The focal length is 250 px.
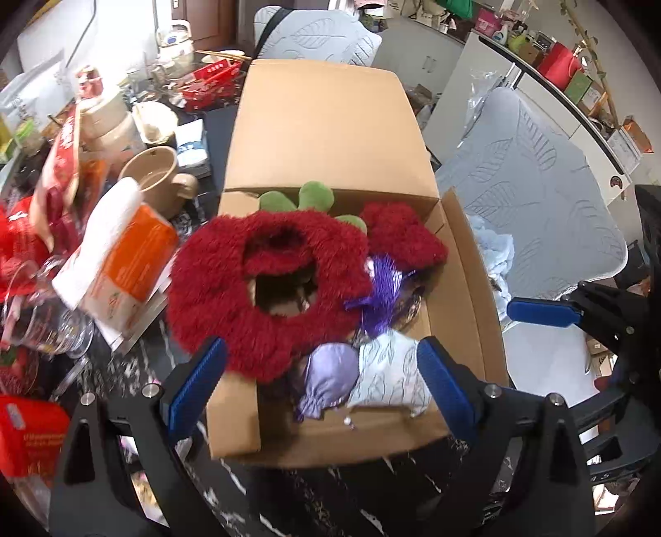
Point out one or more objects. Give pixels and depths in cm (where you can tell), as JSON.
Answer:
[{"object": "orange tissue pack", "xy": [120, 258], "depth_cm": 18.1}, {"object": "purple tassel", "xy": [382, 295], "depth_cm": 21.9}, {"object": "dark marbled table", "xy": [351, 496]}, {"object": "lilac drawstring pouch", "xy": [329, 382], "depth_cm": 20.4}, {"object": "beige mug", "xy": [155, 180]}, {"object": "big red fluffy ring", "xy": [265, 289]}]

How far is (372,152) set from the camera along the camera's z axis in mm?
260

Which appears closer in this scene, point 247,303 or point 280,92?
point 247,303

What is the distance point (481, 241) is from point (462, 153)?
8.10 inches

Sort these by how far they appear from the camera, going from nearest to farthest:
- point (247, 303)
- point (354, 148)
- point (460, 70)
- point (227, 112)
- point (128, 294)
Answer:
point (247, 303), point (128, 294), point (354, 148), point (227, 112), point (460, 70)

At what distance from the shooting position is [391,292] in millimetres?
224

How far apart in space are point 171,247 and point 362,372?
234 mm

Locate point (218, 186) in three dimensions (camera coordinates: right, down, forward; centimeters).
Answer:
(-14.8, -11.3, 32.4)

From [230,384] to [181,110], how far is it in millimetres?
536

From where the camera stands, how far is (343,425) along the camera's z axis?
0.758 ft

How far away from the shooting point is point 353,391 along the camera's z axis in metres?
0.208

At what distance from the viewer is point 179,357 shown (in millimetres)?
233

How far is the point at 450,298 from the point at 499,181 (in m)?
0.370

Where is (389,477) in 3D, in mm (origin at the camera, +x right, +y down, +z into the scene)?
(76, 244, 210)

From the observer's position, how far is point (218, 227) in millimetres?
173

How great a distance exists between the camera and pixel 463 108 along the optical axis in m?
1.139

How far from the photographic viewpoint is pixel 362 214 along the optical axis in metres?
0.246

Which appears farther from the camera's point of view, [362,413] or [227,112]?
[227,112]
